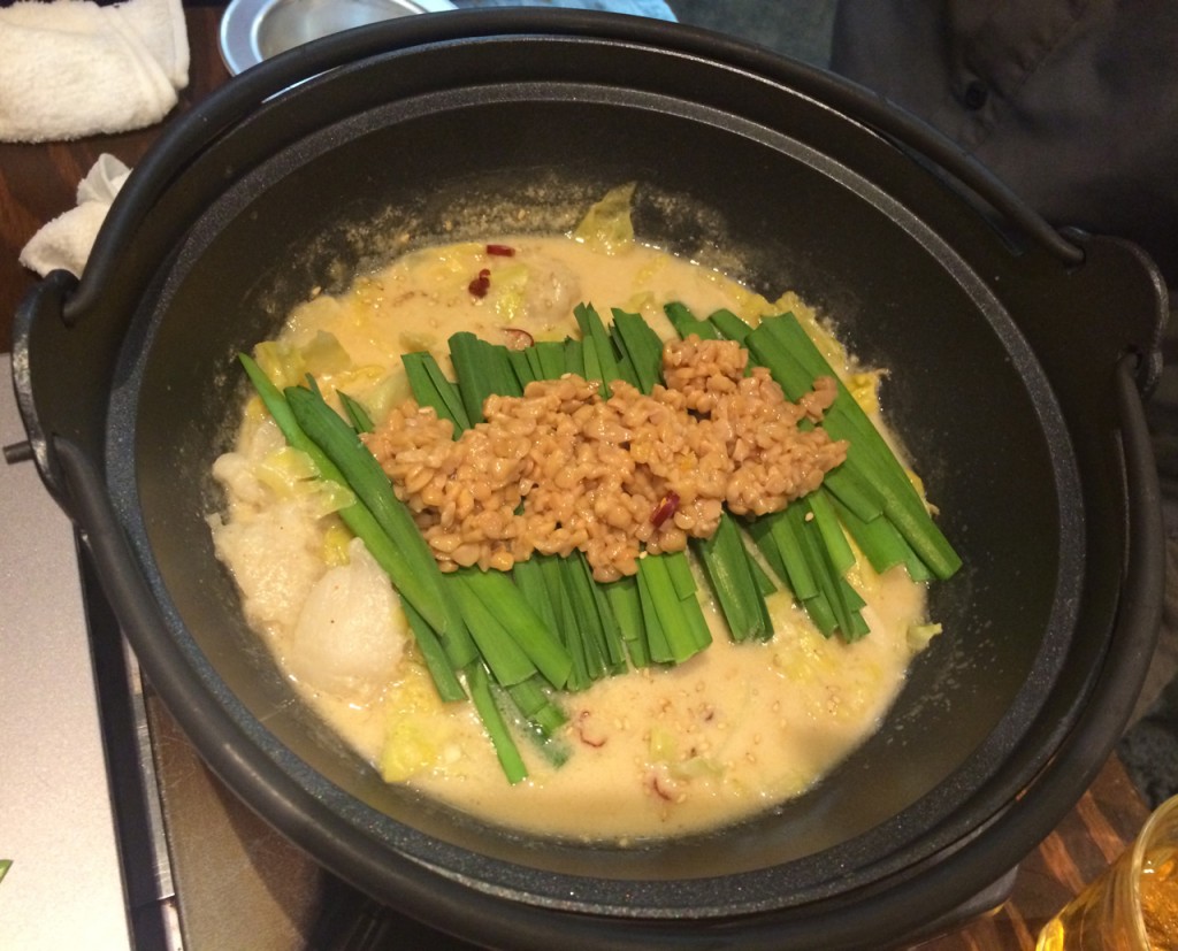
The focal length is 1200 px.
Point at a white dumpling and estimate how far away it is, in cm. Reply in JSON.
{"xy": [349, 630], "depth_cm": 27.8}
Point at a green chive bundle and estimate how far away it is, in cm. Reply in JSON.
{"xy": [559, 592], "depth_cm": 29.6}
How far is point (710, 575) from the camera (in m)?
0.310
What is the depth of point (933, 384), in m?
0.345
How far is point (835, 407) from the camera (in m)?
0.342
